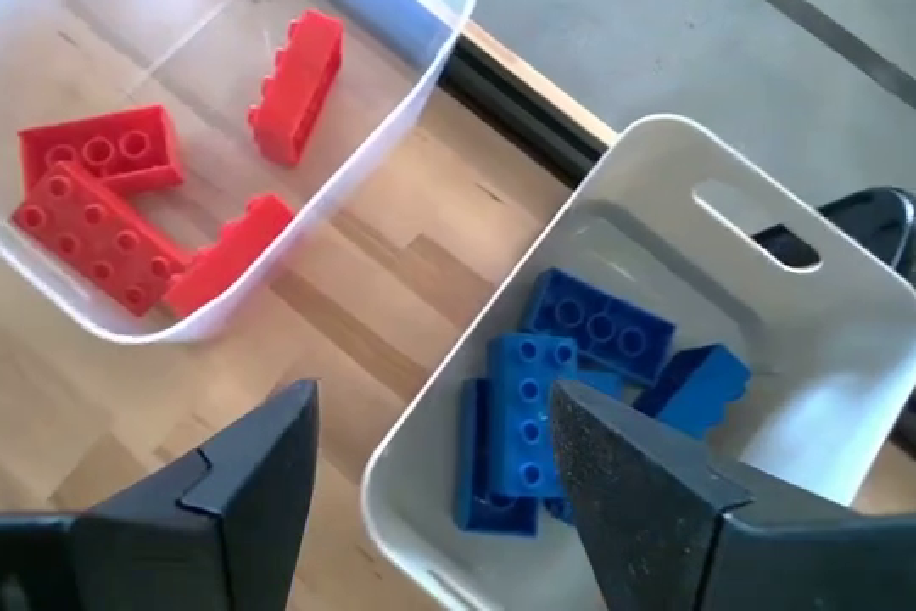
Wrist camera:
Query: Check the wrist cam and decide if the hand goes up or down to aim at the red block at pixel 122,143. Reply in plain English.
Result: I'd say up.
Query: Is the blue block at pixel 706,374 to the gripper's left or to its right? Reply in plain English.
Result: Right, as far as I can tell.
Query: I'm aiming for the small blue plastic brick at pixel 623,336: left or right from here? Reply in plain English.
Result: Should be right.
Query: What forward advance puts the fingertips level with the small blue plastic brick at pixel 623,336? Reply in plain English.
Result: About 137 millimeters along the axis.
Query: At what distance from the camera does the red block at pixel 122,143 appear? Reply in plain English.
Result: About 245 millimeters.
Query: Along the gripper's pointing direction, how far is the fingertip plane from the blue block at pixel 706,374? Reply in plain English.
Result: 118 millimeters or so.
